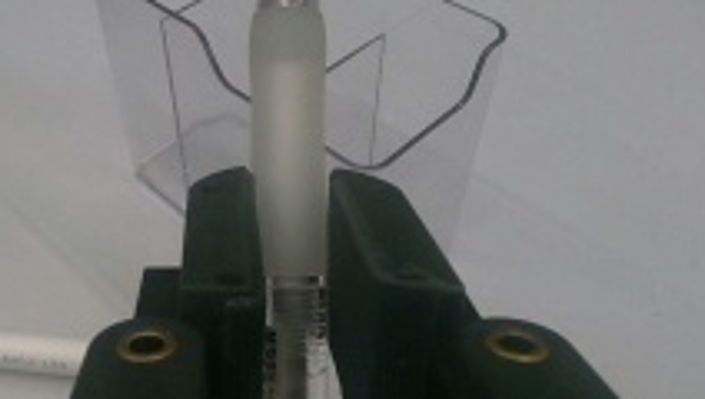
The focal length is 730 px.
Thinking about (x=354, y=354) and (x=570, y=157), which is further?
(x=570, y=157)

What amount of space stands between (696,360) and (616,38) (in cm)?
18.9

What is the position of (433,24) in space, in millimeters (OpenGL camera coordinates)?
(24, 54, -229)

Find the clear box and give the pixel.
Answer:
[211, 88]

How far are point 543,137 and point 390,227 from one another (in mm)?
269

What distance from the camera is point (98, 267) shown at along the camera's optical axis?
269 mm

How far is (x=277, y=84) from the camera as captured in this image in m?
0.09

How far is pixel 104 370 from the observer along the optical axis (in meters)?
0.06

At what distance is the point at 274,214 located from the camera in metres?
0.09

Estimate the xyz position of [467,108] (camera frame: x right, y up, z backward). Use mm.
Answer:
(31, 26, -213)

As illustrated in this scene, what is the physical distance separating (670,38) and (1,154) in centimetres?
33.4

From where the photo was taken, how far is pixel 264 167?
87 millimetres

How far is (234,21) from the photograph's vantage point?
248mm

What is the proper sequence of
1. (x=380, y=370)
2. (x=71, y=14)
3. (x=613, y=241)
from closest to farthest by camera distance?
(x=380, y=370) → (x=613, y=241) → (x=71, y=14)

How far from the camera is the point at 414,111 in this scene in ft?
0.83

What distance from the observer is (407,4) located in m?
0.23

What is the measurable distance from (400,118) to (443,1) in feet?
0.16

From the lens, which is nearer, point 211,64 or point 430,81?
point 211,64
